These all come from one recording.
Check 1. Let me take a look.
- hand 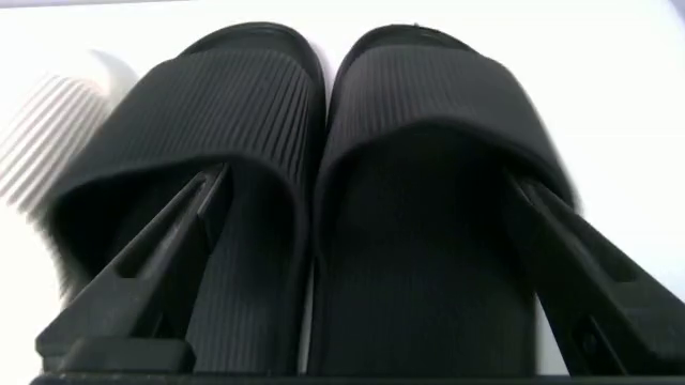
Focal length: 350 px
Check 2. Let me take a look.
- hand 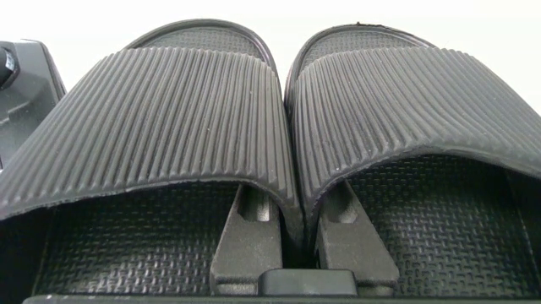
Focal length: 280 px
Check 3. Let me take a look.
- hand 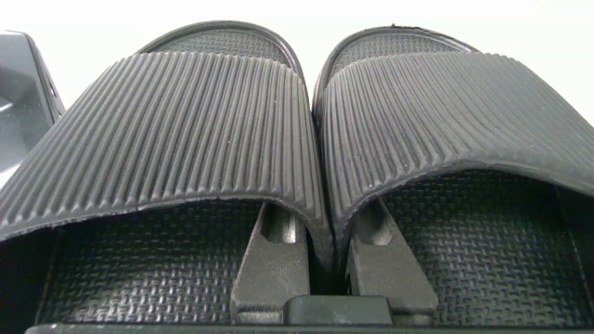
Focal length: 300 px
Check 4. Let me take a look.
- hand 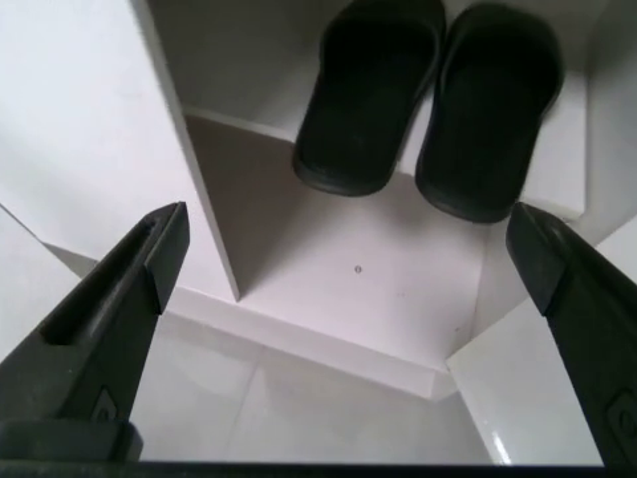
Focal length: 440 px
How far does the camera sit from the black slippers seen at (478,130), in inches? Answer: 11.0
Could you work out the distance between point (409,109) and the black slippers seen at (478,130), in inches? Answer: 1.8
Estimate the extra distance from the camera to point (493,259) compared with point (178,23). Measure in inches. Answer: 2.6
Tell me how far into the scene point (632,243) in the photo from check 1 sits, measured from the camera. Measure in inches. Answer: 7.2
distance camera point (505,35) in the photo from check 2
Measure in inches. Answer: 11.8
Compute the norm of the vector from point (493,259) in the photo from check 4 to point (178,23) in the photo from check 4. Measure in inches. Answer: 14.5
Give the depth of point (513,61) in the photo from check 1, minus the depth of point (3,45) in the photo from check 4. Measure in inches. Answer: -1.1
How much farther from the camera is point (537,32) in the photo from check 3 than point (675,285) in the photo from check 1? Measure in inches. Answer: 5.2
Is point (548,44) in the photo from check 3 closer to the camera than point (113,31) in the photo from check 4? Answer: no
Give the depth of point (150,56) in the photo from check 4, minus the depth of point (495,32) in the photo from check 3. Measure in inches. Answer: -4.8
